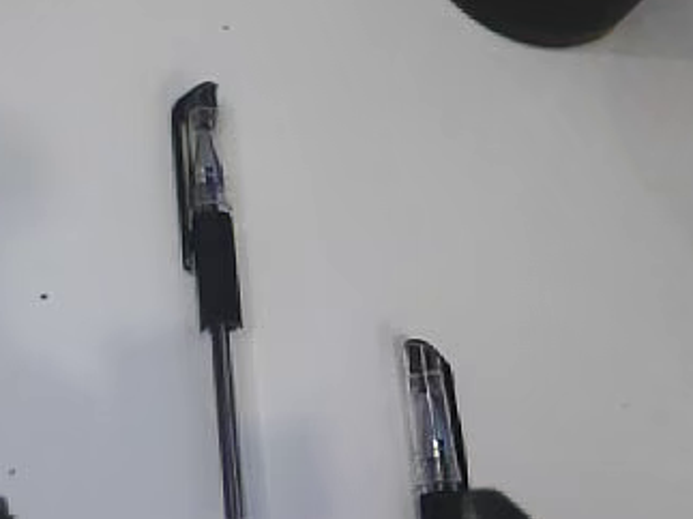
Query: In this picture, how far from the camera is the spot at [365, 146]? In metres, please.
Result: ~0.298 metres
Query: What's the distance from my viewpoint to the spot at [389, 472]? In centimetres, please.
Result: ~26.0 centimetres
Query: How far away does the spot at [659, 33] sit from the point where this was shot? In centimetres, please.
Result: ~36.3 centimetres
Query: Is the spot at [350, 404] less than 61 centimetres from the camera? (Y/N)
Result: Y
